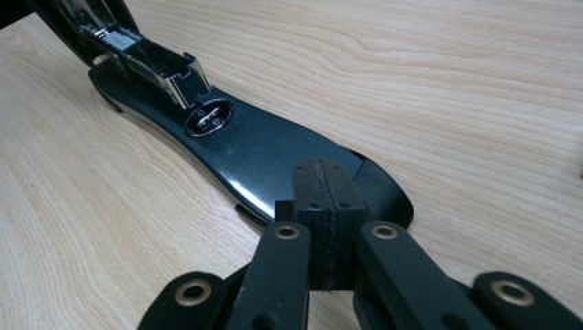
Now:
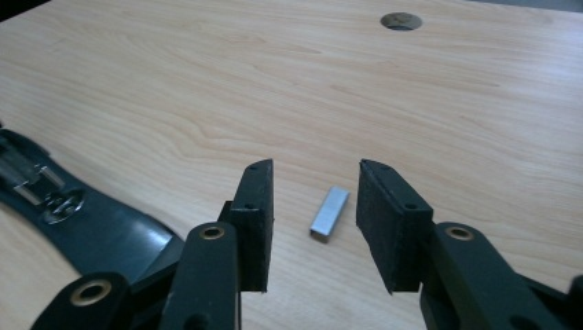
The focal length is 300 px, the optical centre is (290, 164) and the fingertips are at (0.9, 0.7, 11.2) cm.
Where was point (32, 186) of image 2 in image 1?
[181, 83]
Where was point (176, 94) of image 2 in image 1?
[317, 7]
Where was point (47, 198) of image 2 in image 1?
[192, 105]
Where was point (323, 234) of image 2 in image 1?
out of view
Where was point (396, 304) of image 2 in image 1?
out of view
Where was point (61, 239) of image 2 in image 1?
[207, 154]
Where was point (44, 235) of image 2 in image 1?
[186, 150]
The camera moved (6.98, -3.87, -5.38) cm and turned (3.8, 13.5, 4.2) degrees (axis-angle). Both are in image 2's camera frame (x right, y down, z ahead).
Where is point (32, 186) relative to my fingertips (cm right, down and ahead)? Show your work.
Match in image 1: (181, 83)
Lens distortion: small
Corrected for the turn = (181, 83) rotated by (-3.8, -13.5, -4.2) degrees = (88, 107)
Disparity in y = 107 - 186 = -79 px
Pixels from centre = 107 - 164 = -57 px
Depth = (focal length · move down - pixels from centre · move ahead) / disparity = (300 · (-3.87) - (-57) · (-5.38)) / (-79) = (-1161 - 306.66) / (-79) = -1467.66 / (-79) = 18.6 cm
Right of the camera ≈ -16.2 cm
Down from the camera ≈ 1.4 cm
Offset = (right, down, depth) - fingertips = (-16.2, 1.4, 18.6) - (0.9, 0.7, 11.2) = (-17.1, 0.7, 7.4) cm
Between the fingers? no
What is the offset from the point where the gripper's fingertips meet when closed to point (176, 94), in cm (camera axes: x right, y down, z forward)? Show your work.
Match in image 1: (317, 7)
Lens distortion: small
Corrected for the turn = (317, 7) rotated by (-3.8, -13.5, -4.2) degrees = (236, 31)
Disparity in y = 31 - 94 = -63 px
Pixels from centre = 31 - 164 = -133 px
Depth = (focal length · move down - pixels from centre · move ahead) / disparity = (300 · (-3.87) - (-133) · (-5.38)) / (-63) = (-1161 - 715.54) / (-63) = -1876.54 / (-63) = 29.8 cm
Right of the camera = (x - centre x) · depth / focal length = (176 - 290) · 29.8 / 300 = -11.3 cm
Down from the camera = (y - centre y) · depth / focal length = (94 - 164) · 29.8 / 300 = -7.0 cm
Offset = (right, down, depth) - fingertips = (-11.3, -7.0, 29.8) - (0.9, 0.7, 11.2) = (-12.2, -7.7, 18.6) cm
Between the fingers? no
